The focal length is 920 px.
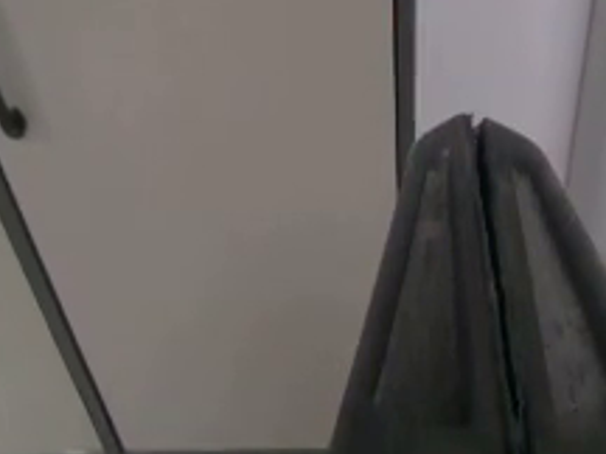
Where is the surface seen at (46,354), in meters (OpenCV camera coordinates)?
(-0.182, 0.091, 0.690)

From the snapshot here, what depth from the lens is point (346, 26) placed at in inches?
18.13

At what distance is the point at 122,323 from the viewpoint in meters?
0.658

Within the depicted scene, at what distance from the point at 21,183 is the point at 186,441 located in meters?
0.304

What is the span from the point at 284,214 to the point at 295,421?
0.805 ft

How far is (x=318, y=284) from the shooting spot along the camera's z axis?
0.616 meters

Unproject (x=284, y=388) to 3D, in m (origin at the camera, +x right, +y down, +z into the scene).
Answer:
(-0.013, 0.122, 0.714)

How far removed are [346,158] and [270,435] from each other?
321 millimetres

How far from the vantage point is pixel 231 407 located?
738mm

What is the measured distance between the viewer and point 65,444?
78.4cm

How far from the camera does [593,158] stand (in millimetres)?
773

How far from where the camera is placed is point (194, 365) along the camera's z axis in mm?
694

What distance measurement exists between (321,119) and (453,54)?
0.342 m

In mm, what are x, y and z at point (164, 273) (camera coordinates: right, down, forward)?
(-89, 30, 616)

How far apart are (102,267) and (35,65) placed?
0.162 m

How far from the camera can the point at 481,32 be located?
2.598 ft

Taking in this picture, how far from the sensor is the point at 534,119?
0.856 m

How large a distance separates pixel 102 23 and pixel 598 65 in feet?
1.416
